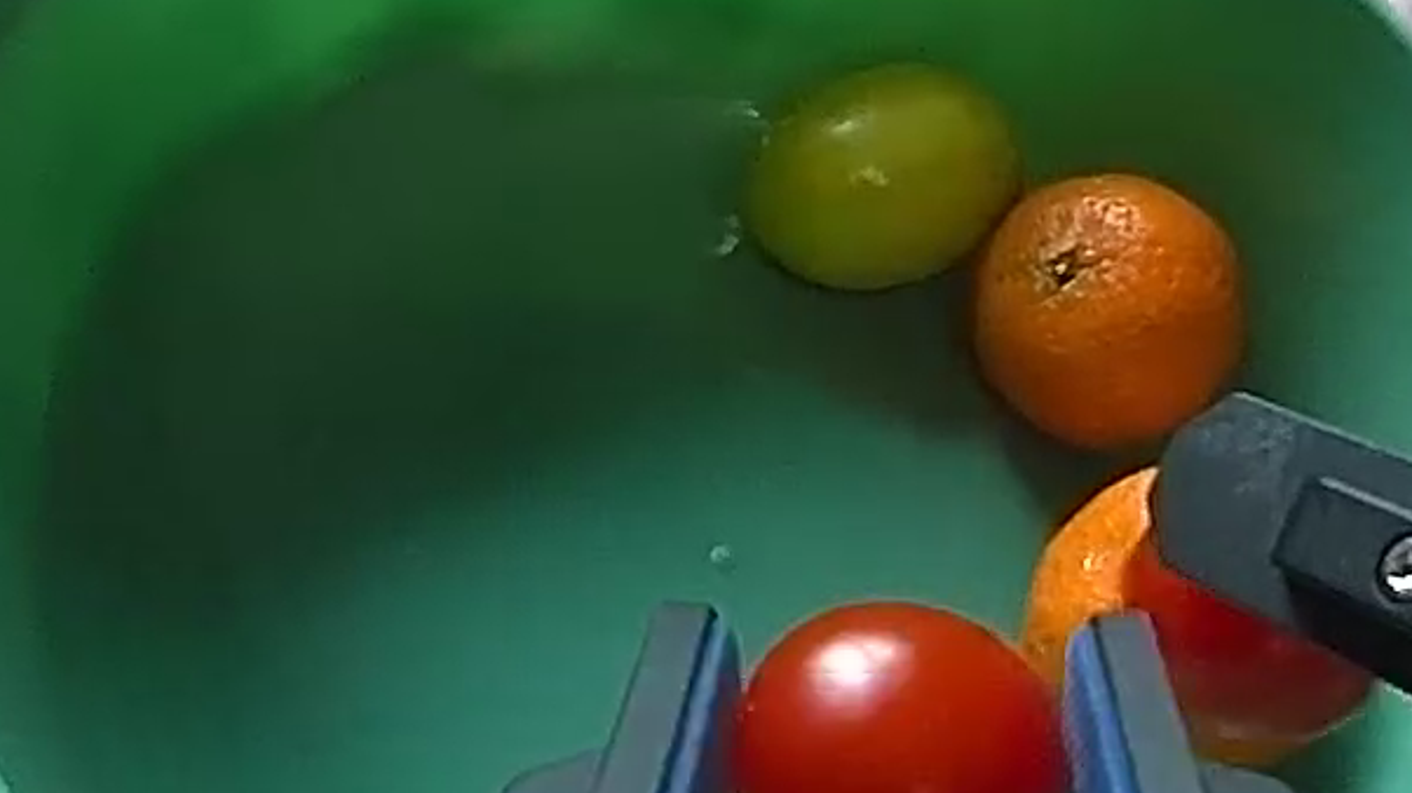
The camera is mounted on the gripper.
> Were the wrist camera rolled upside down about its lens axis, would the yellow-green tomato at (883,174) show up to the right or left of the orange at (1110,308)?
right
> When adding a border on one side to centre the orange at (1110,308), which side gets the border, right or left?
right
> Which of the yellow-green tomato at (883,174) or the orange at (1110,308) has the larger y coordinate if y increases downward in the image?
the orange
